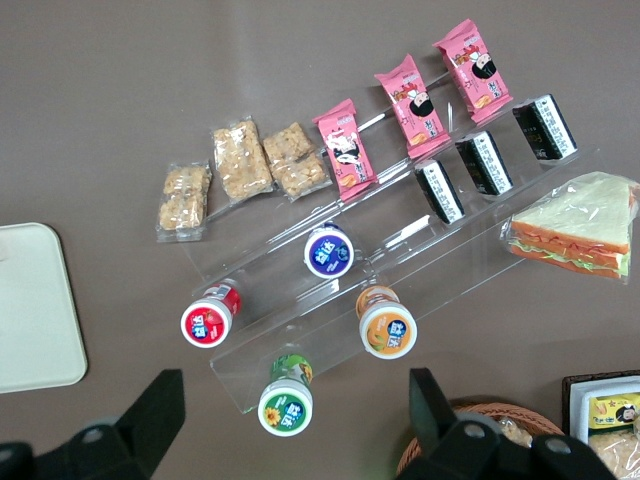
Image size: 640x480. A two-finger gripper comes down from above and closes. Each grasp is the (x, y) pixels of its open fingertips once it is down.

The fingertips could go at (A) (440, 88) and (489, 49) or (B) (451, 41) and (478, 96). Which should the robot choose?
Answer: A

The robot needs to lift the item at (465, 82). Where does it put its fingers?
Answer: [[441, 95], [495, 56]]

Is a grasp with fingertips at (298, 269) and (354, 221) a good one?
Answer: Yes

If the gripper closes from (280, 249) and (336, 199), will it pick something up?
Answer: No

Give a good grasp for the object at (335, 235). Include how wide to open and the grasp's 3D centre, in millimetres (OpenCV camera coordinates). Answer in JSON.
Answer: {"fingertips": [[296, 252], [359, 247]], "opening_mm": 75, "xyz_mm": [5, 11, 456]}

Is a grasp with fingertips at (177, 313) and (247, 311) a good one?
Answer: Yes

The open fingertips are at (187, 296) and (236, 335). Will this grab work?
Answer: Yes

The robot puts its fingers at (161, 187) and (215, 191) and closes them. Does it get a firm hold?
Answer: Yes

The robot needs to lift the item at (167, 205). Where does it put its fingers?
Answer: [[157, 199], [215, 204]]

